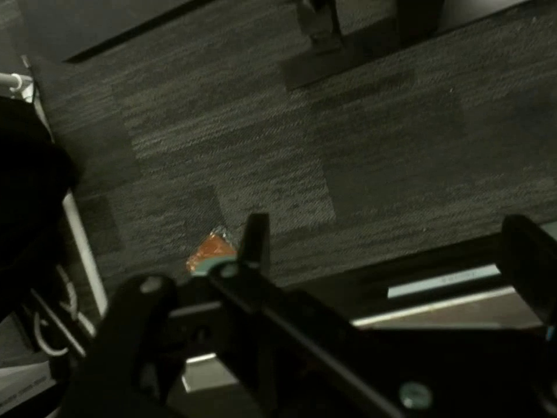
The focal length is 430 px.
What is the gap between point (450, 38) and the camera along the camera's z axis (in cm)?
98.5

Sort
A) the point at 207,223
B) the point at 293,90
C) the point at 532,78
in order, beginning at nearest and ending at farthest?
the point at 532,78, the point at 293,90, the point at 207,223

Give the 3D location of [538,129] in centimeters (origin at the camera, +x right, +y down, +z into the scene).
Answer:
(61.1, -18.7, 96.3)

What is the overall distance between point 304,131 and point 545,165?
0.595 meters

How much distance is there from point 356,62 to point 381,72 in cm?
6.6

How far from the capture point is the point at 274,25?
3.621 ft

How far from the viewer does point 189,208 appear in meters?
1.262

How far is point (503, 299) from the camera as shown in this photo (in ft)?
0.565

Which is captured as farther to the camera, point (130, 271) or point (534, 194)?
point (130, 271)

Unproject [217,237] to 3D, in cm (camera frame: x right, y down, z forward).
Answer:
(-17.6, 8.4, 125.1)

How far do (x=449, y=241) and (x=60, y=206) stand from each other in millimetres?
1133

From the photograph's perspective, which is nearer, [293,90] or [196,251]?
[293,90]

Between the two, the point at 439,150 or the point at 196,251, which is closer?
the point at 439,150

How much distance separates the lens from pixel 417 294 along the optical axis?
19.5 cm

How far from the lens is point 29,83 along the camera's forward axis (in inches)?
52.15

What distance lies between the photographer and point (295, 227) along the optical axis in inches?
46.32

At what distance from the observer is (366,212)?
111.3cm

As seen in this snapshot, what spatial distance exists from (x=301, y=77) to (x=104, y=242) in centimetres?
79.2

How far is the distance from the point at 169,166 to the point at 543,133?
0.985 m

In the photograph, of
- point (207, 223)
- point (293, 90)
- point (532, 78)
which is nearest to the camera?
point (532, 78)

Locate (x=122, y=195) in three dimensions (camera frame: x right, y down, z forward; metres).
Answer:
(-0.466, -0.039, 1.320)

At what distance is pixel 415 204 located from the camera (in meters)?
1.073

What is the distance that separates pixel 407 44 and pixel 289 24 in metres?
0.302
